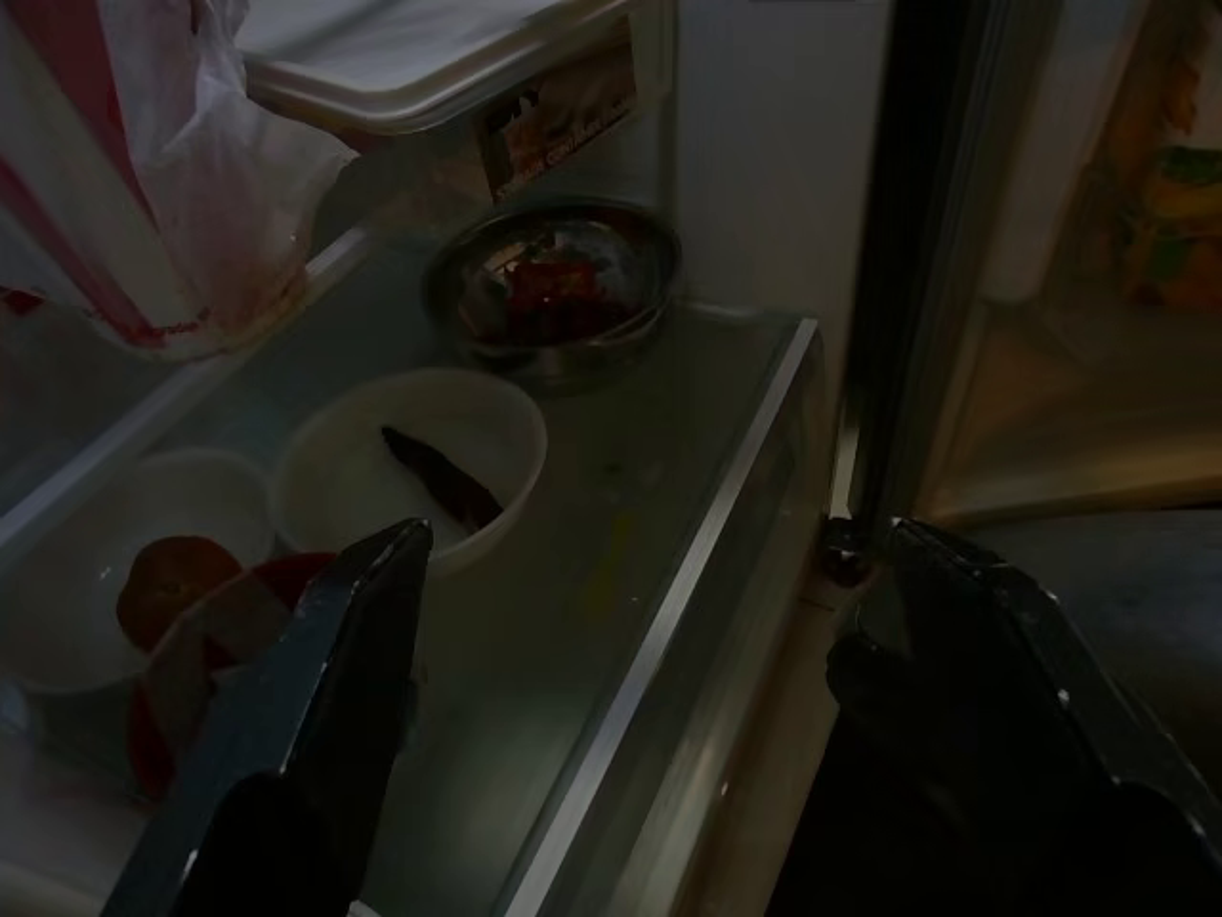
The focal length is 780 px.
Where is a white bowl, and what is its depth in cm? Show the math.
Pixel: (340, 488)
Opposite edges: (290, 442), (530, 489)
Apparent size = √((530 − 290)² + (489 − 442)²) = 245 px
Actual size ≈ 14.9 cm
Depth = focal length × actual size / apparent size = 780 × 14.9 / 245 = 47.4 cm
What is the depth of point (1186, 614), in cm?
21.2
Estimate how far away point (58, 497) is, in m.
0.230
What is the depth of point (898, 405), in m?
0.600
